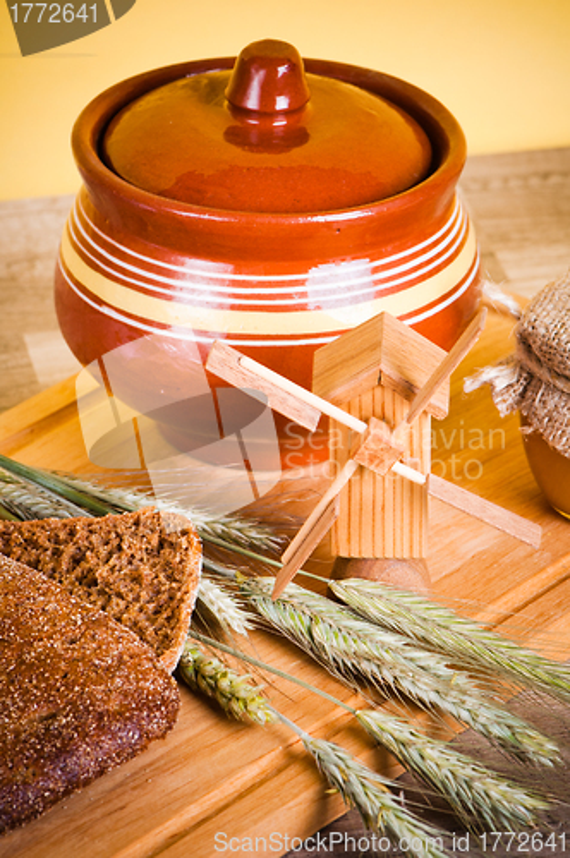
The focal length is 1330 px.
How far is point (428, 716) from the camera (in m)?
0.588
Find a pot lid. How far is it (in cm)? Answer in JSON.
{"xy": [266, 139], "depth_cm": 63.6}
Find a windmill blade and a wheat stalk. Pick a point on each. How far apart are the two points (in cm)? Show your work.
Windmill blade: at (313, 529), depth ~ 56.0 cm
Wheat stalk: at (431, 762), depth ~ 54.4 cm
Difference across the image ~ 10.6 cm
Depth difference = 56.0 - 54.4 = 1.6 cm
Distance = sqrt(difference across the image**2 + depth difference**2) = sqrt(10.6**2 + 1.6**2) = 10.7 cm
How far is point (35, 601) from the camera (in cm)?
56.9
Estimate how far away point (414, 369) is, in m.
0.563
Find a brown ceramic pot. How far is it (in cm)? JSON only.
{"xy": [258, 223], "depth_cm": 59.6}
